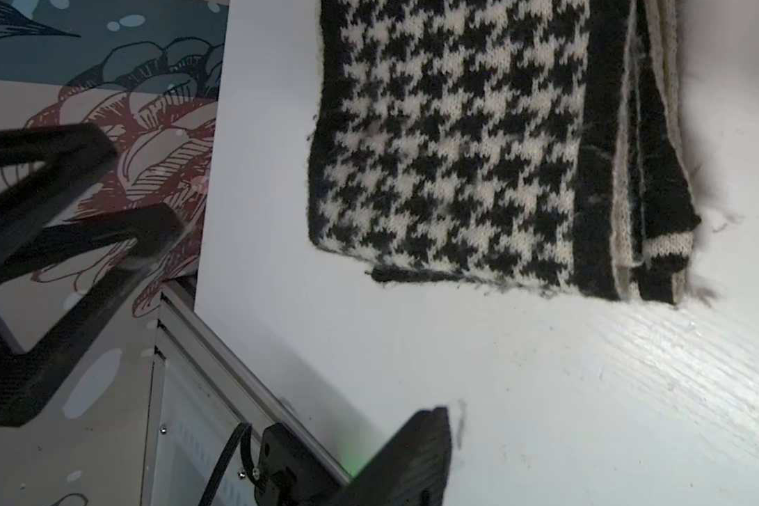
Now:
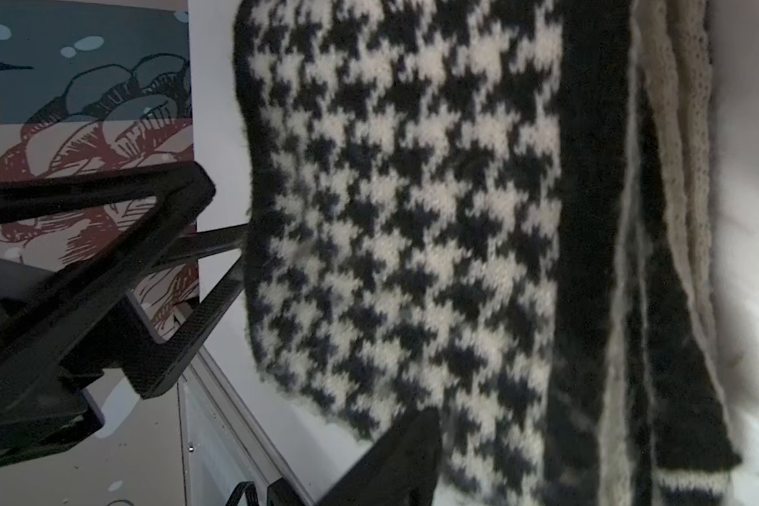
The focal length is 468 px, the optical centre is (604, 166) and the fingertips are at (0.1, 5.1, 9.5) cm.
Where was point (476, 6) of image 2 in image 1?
out of view
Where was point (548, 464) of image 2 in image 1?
[577, 202]
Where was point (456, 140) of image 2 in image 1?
[513, 14]
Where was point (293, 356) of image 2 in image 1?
[357, 212]
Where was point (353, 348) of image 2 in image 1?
[415, 189]
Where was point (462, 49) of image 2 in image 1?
out of view
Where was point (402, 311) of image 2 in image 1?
[461, 149]
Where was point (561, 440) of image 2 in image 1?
[587, 179]
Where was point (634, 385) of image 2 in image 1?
[632, 146]
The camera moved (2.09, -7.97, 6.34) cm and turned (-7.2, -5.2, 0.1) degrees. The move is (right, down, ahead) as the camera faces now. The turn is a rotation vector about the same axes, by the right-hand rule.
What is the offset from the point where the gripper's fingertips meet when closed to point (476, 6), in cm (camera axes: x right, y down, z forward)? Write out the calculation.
In image 1: out of view, so can't triangulate
Depth by eye ≈ 12.2 cm
Right of the camera ≈ -3.3 cm
Down from the camera ≈ -3.9 cm
Offset = (right, down, depth) - fingertips = (-3.3, -3.9, 12.2) - (0.1, 5.1, 9.5) = (-3.4, -9.0, 2.7) cm
Between the fingers? no
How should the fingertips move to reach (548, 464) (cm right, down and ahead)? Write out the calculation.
In image 1: (577, 202)
Lens distortion: small
Corrected for the turn = (577, 202) rotated by (7.2, 5.2, -0.1) degrees = (620, 143)
Disparity in y = 143 - 464 = -321 px
Pixels from centre = 143 - 166 = -23 px
Depth = (focal length * move down - pixels from centre * move ahead) / disparity = (468 * (-7.97) - (-23) * 6.34) / (-321) = (-3729.96 - (-145.82)) / (-321) = -3584.14 / (-321) = 11.2 cm
Right of the camera ≈ -1.3 cm
Down from the camera ≈ 6.7 cm
Offset = (right, down, depth) - fingertips = (-1.3, 6.7, 11.2) - (0.1, 5.1, 9.5) = (-1.4, 1.6, 1.7) cm
Between the fingers? no
